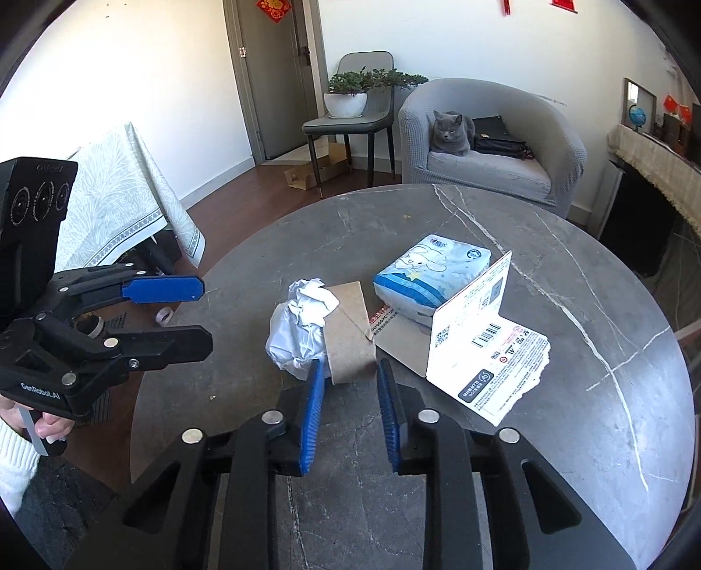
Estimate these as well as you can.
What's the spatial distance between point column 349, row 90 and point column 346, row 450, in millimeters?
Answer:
1349 mm
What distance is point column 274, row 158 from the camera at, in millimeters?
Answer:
2194 mm
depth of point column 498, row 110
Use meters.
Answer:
0.948 m
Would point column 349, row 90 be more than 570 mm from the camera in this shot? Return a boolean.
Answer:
True
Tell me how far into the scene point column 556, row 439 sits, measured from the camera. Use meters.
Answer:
0.102 m
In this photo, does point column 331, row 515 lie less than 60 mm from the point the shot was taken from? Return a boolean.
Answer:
False
